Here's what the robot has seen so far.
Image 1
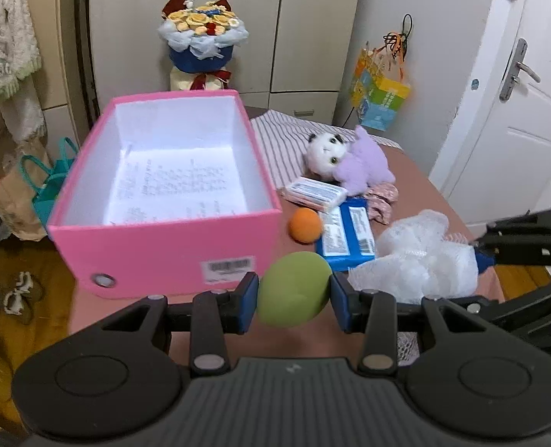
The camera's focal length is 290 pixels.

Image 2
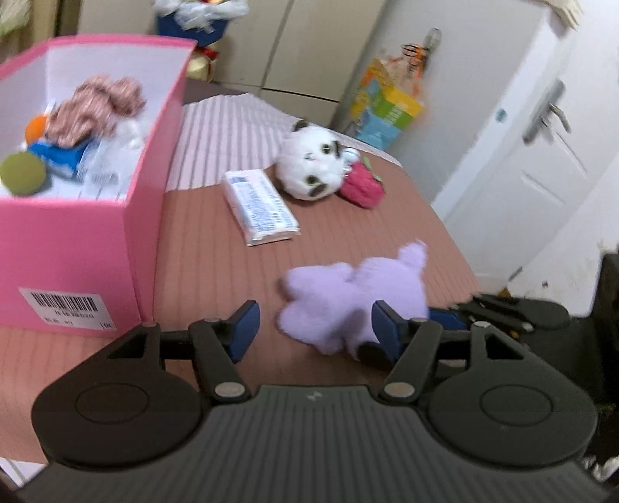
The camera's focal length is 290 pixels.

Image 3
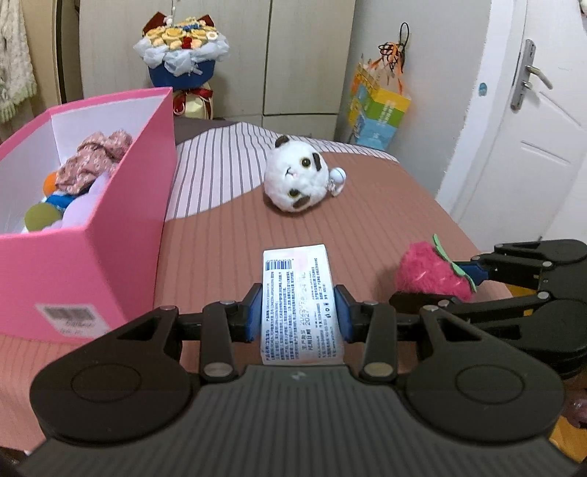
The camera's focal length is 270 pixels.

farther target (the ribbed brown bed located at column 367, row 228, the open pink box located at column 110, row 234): The ribbed brown bed
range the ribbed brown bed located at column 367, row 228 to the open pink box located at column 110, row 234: 24.6cm
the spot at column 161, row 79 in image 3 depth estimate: 59.0cm
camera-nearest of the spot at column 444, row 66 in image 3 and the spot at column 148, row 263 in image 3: The spot at column 148, row 263 in image 3
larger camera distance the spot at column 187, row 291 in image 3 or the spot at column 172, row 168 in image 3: The spot at column 172, row 168 in image 3
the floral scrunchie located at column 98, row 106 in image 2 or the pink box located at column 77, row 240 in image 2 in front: The pink box
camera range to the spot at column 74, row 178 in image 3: 20.3cm
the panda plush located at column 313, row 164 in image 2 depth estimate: 25.2cm
